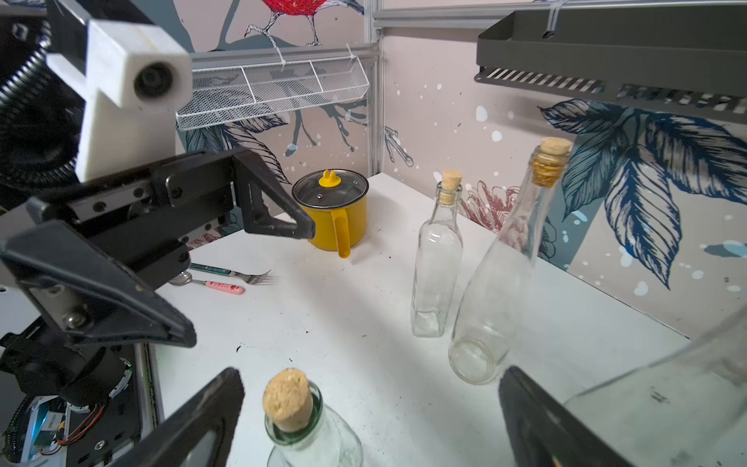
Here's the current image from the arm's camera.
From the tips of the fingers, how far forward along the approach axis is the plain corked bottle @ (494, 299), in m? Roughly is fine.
Roughly 0.16 meters ahead of the tips.

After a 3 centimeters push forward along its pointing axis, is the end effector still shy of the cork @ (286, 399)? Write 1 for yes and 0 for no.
0

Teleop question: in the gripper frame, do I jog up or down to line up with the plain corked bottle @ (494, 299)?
Shift down.

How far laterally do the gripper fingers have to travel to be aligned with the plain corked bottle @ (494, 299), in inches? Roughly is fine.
I'd say 5 inches to the right.

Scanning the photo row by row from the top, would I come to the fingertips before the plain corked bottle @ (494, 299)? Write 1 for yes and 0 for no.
0.

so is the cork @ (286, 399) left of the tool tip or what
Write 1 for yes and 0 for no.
1

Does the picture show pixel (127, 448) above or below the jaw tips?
Pixel (127, 448) appears below the jaw tips in the picture.

